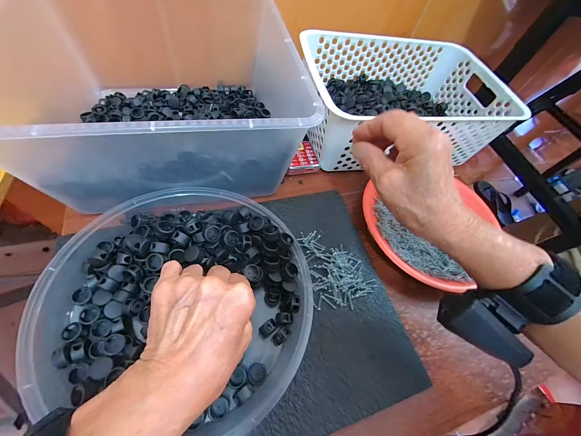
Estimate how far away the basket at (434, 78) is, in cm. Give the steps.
Edge pixels: (310, 129), (527, 118)
Actual size ≈ 35.0 cm
Size in pixels = √((527 − 310)² + (129 − 118)²) = 217 px
Focal length ≈ 250 px
Distance = focal length × actual size ÷ size in pixels = 250 × 35.0 ÷ 217 = 40.3 cm
